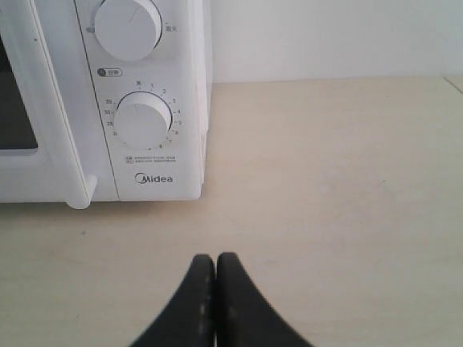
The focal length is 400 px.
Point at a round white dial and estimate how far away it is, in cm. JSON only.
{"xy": [129, 24], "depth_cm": 27.6}
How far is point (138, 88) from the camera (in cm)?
32.0
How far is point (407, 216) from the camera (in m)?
0.390
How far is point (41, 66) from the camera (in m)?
0.281
